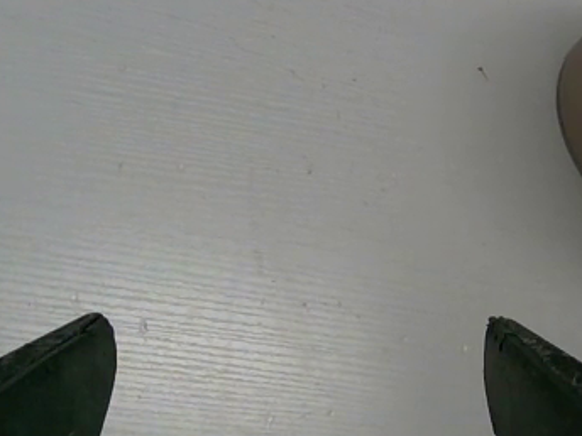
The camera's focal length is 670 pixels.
**From the camera's point of view, which is nearer: the spot at pixel (148,403) or the spot at pixel (527,289)?**
That would be the spot at pixel (148,403).

**From the camera's point of view, which is nearer: the spot at pixel (51,267) or the spot at pixel (401,158)?**
That would be the spot at pixel (51,267).

**Does the spot at pixel (183,141) lie beyond 15 cm of the camera?**
yes

